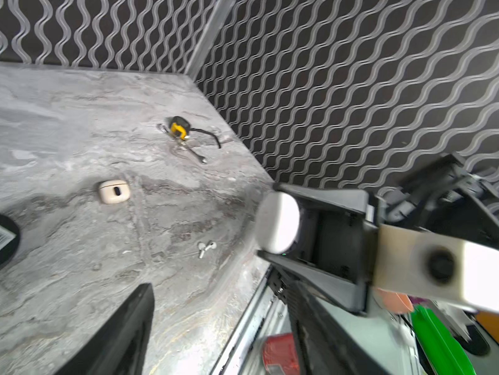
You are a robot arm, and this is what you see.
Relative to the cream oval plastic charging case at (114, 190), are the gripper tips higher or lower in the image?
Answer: lower
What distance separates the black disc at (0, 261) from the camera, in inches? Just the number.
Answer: 10.9
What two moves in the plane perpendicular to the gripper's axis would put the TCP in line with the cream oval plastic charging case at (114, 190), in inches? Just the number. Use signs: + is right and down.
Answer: (-8.5, 4.8)
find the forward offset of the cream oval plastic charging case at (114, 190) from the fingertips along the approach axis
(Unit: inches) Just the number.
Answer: 11.7
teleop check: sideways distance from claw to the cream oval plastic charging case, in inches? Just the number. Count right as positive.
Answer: -8.5
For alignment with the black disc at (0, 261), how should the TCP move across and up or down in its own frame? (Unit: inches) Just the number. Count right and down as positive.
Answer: (-11.6, 5.1)
